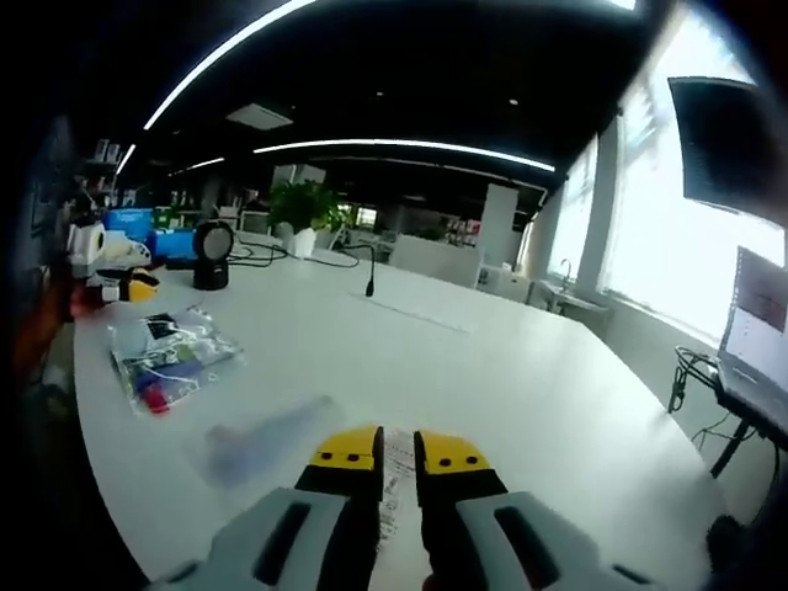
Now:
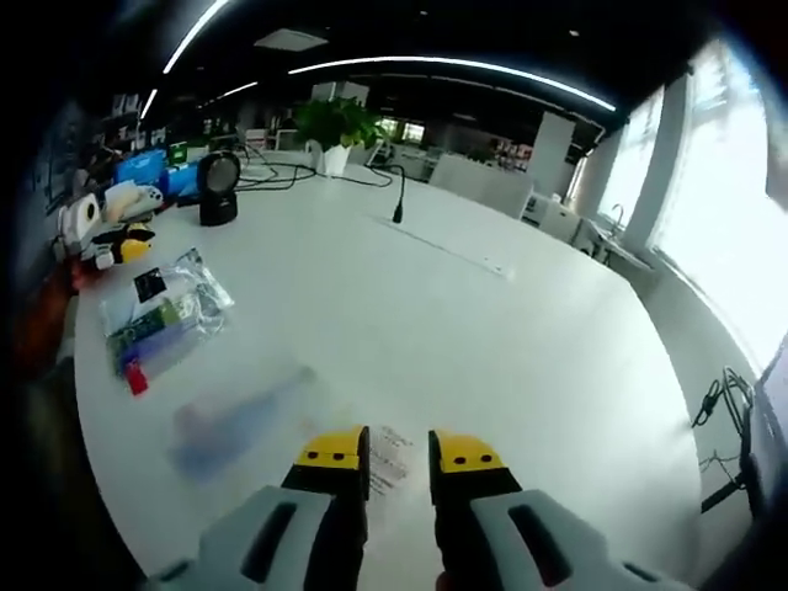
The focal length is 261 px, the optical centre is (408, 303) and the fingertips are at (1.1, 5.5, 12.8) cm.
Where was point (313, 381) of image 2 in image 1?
[331, 404]
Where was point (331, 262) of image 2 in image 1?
[323, 325]
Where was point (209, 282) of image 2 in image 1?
[220, 331]
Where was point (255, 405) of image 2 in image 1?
[282, 423]
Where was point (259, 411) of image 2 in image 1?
[286, 427]
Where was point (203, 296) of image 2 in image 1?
[216, 341]
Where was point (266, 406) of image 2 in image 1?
[292, 423]
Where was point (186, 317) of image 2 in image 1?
[202, 356]
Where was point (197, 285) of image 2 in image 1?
[210, 332]
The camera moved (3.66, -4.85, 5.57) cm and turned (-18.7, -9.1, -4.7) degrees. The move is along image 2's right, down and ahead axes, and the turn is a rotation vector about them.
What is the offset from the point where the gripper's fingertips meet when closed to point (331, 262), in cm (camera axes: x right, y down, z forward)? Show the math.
Match in image 1: (323, 325)
Lens distortion: small
Without the rotation = (323, 325) rotated by (18.7, 9.1, 4.7) degrees = (367, 234)
Disparity in x = 367 - 331 = 36 px
Pixels from centre = 367 - 408 = -41 px
Depth = (focal length · move right - pixels from centre · move ahead) / disparity = (261 · 3.66 - (-41) · 5.57) / 36 = (955.26 - (-228.37)) / 36 = 1183.63 / 36 = 32.9 cm
Right of the camera ≈ -10.0 cm
Down from the camera ≈ -5.3 cm
Offset = (right, down, depth) - fingertips = (-10.0, -5.3, 32.9) - (1.1, 5.5, 12.8) = (-11.1, -10.8, 20.1) cm
Is that point where the fingertips would close? no
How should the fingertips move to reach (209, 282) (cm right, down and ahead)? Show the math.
Match in image 1: (220, 331)
Lens distortion: too large to triangulate
Depth ≈ 23.0 cm
Right of the camera ≈ -22.3 cm
Down from the camera ≈ -2.3 cm
Offset = (right, down, depth) - fingertips = (-22.3, -2.3, 23.0) - (1.1, 5.5, 12.8) = (-23.4, -7.8, 10.2) cm
Is that point where the fingertips would close? no
